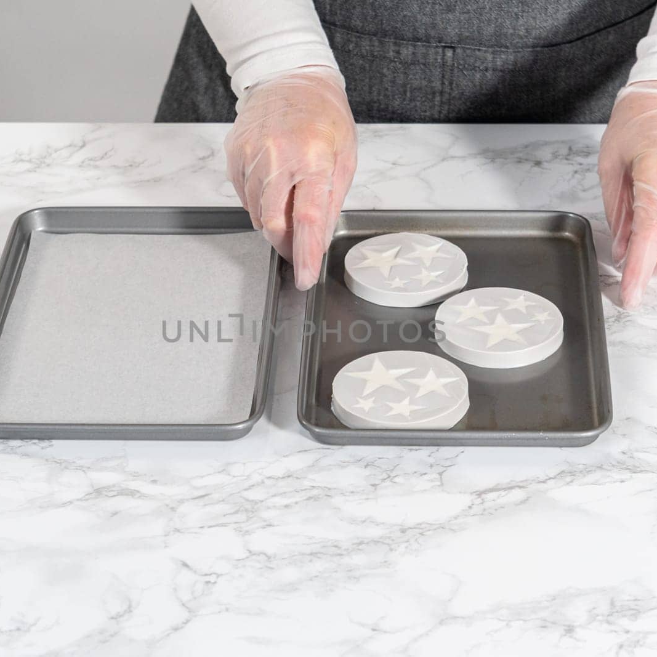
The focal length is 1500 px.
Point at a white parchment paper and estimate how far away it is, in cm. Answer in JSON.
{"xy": [122, 335], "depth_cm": 111.9}
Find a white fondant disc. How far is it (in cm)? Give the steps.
Position in the image: (400, 392)
Edge pixels: (332, 392), (468, 391)
Size in pixels = √((468 - 332)² + (392 - 391)²) = 136 px
Real size ≈ 9.4 cm
Depth = focal length · real size / size in pixels = 1500 · 9.4 / 136 = 103.7 cm
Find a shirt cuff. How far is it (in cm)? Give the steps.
Position in the image: (280, 65)
Edge pixels: (231, 78), (331, 52)
Size in pixels = √((331 - 231)² + (78 - 52)²) = 103 px
Real size ≈ 8.6 cm
Depth = focal length · real size / size in pixels = 1500 · 8.6 / 103 = 125.2 cm
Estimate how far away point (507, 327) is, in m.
1.08
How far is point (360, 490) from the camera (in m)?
1.02
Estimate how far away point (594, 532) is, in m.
0.98
